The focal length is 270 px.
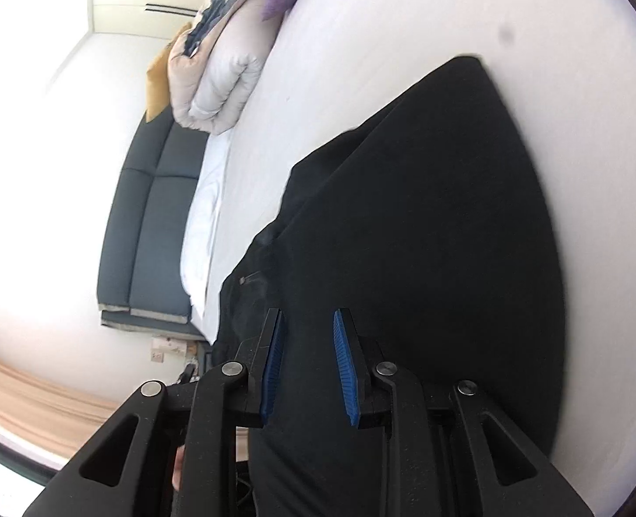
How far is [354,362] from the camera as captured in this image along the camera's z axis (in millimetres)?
90

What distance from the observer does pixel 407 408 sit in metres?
0.065

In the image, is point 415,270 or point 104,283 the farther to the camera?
point 104,283

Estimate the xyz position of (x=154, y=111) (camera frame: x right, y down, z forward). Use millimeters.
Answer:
(-830, -751, 1042)

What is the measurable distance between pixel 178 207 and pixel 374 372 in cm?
176.9

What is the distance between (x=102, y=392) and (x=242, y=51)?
88.37 inches

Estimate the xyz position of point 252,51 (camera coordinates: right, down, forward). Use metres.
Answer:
(-0.220, -0.721, 0.713)

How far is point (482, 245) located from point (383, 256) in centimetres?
6.1

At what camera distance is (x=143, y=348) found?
1492 mm

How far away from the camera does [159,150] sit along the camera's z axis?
154.1cm

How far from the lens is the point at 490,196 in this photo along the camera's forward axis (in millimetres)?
100

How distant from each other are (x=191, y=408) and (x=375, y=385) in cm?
5.9

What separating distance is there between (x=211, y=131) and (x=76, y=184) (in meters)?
1.204

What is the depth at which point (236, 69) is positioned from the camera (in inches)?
30.64

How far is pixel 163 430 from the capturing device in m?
0.055

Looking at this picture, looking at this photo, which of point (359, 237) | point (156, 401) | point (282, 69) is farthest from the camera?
point (282, 69)

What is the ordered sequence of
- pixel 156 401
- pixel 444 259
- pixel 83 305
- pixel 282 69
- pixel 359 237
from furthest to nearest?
pixel 83 305 → pixel 282 69 → pixel 359 237 → pixel 444 259 → pixel 156 401

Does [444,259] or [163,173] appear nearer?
[444,259]

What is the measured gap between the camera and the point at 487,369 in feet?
0.293

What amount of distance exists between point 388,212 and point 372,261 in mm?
30

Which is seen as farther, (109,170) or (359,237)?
(109,170)

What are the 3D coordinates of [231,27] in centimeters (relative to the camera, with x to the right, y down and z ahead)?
(-32.4, -90.5, 72.3)

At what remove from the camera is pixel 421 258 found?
130 mm
